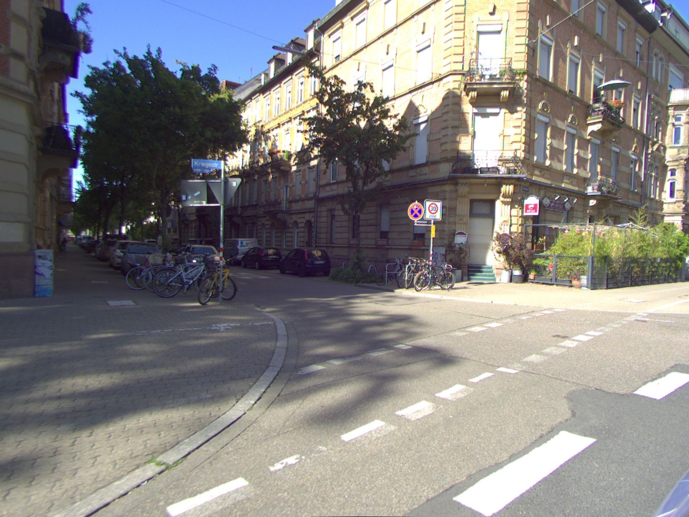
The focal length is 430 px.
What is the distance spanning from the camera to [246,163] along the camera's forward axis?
1643 inches

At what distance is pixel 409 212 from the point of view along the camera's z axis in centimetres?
1470

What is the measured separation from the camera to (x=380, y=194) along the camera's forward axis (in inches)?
803

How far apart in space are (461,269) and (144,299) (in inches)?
497

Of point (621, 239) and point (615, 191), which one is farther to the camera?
point (615, 191)

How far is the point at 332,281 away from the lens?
19.0m

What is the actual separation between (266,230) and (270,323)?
1151 inches

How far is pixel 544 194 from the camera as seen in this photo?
1839cm

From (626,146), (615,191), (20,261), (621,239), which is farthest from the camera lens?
(626,146)

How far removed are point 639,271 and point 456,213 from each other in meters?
8.55

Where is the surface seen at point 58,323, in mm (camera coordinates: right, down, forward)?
(-4530, 992, 7007)

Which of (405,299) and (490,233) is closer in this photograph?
(405,299)

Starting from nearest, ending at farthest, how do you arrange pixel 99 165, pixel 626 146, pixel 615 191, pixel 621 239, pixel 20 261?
pixel 20 261
pixel 621 239
pixel 615 191
pixel 626 146
pixel 99 165

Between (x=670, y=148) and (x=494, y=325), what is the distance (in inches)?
1180

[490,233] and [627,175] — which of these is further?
[627,175]

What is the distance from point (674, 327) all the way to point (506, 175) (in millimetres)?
10073

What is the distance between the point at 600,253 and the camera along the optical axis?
53.2ft

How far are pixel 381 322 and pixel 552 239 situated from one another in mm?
14639

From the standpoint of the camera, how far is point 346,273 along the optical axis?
60.3 ft

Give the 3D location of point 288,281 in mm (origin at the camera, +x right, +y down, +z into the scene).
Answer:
(-2380, 958, 18517)

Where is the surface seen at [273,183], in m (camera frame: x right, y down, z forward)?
(-5.96, -6.04, 36.17)

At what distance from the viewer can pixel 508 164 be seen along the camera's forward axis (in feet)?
60.4

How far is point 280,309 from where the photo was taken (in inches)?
401
